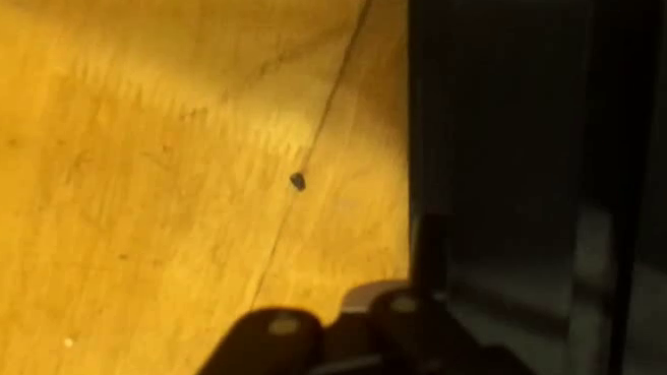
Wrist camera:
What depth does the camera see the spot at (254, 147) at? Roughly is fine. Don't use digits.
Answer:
Two hundred thirty millimetres
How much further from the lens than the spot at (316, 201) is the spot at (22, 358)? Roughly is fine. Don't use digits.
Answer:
Fifty-two millimetres
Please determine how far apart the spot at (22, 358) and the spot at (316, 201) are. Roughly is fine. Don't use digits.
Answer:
One hundred twenty-seven millimetres
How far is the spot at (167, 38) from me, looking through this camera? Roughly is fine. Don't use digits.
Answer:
Two hundred eighteen millimetres
